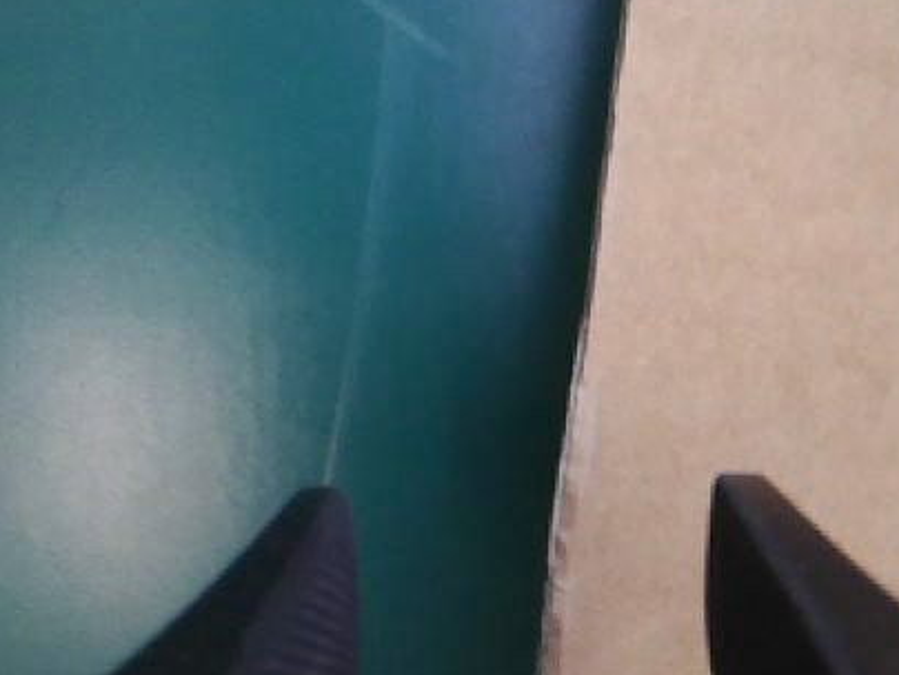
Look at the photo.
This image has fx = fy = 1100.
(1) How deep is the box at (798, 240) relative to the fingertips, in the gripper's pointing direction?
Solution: 10.7 cm.
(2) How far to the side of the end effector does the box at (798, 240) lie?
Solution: 5.5 cm to the right.
